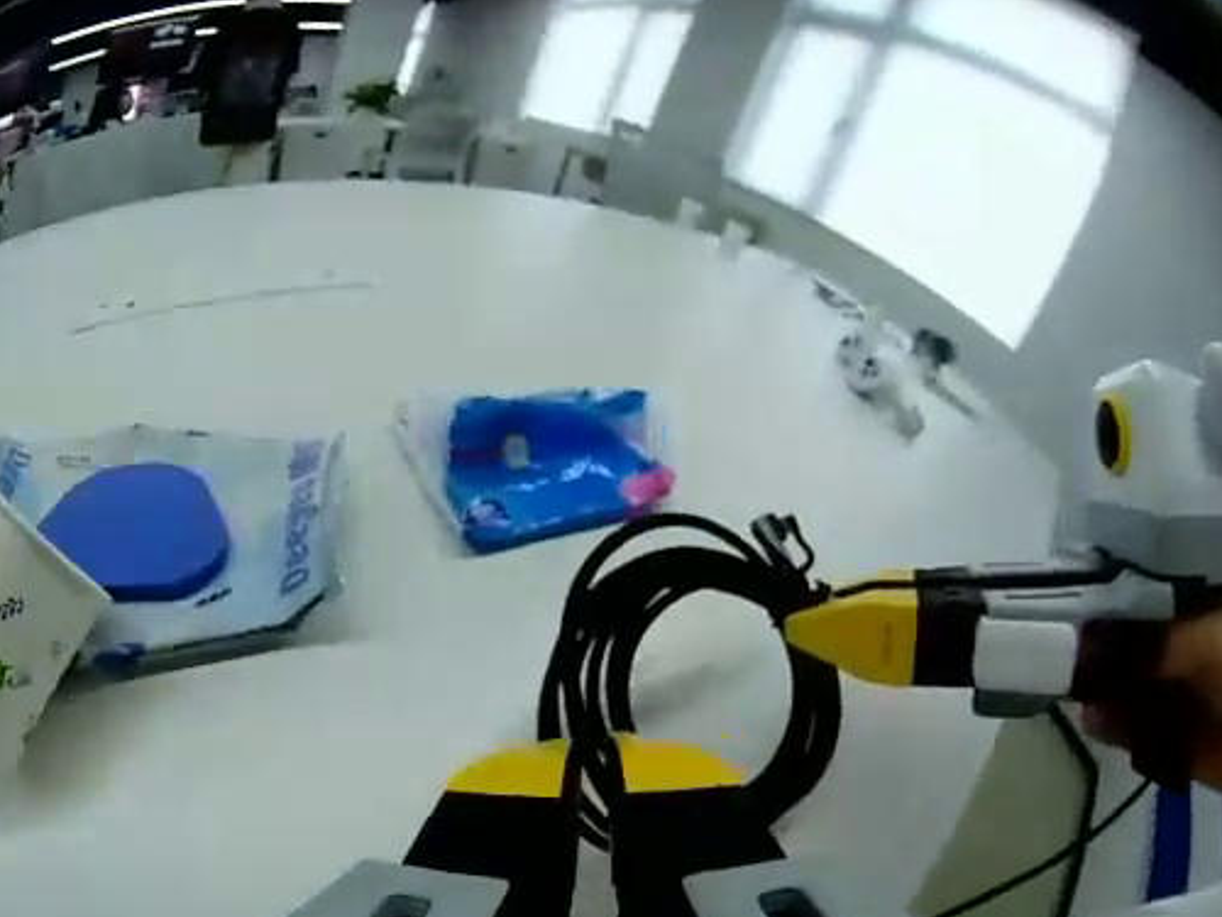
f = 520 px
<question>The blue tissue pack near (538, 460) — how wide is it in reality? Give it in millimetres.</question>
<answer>about 76 mm</answer>
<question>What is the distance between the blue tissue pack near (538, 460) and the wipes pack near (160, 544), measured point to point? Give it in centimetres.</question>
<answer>about 19 cm</answer>
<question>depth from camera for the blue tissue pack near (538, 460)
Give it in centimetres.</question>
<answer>about 27 cm</answer>
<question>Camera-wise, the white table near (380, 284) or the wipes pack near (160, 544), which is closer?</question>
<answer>the wipes pack</answer>
